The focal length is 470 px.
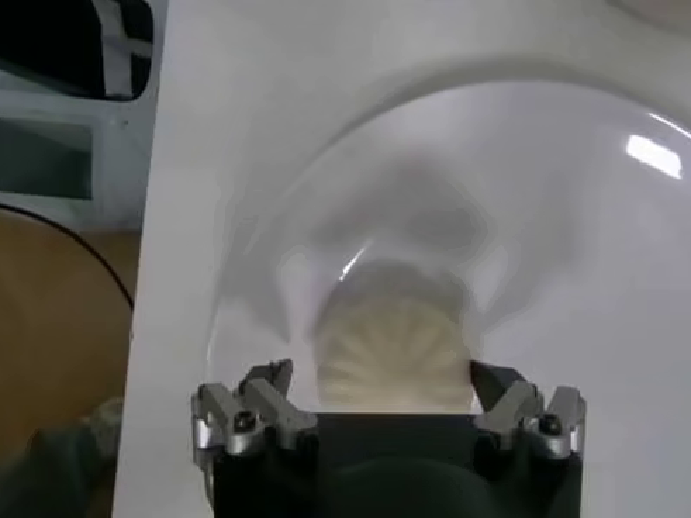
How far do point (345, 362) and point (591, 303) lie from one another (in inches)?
5.29

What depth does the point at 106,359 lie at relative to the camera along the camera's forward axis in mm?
1053

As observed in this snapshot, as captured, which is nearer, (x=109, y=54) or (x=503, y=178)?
(x=503, y=178)

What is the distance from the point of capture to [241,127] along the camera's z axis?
0.836ft

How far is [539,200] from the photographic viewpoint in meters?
0.239

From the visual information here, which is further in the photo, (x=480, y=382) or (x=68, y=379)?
(x=68, y=379)

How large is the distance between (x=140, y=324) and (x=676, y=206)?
0.289 metres

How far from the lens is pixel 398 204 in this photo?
0.238 meters

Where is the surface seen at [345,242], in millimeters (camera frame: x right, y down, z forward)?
(0, -8, 239)

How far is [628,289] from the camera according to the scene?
0.242m

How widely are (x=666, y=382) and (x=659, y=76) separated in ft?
0.540

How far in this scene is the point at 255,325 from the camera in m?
0.233

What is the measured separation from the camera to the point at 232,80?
0.255 meters

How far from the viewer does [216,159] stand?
255mm

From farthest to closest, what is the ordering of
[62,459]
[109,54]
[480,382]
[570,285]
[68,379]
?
1. [68,379]
2. [62,459]
3. [109,54]
4. [570,285]
5. [480,382]

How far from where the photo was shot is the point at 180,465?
0.254m

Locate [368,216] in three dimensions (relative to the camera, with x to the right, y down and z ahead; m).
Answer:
(0.012, -0.022, 0.238)

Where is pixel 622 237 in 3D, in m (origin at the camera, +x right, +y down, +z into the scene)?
(0.146, -0.011, 0.240)

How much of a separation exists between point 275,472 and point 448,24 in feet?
0.767

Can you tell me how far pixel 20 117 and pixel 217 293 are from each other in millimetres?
740

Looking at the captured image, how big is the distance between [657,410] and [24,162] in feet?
3.029

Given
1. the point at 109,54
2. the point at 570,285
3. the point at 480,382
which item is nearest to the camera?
the point at 480,382

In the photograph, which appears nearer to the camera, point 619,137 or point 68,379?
point 619,137
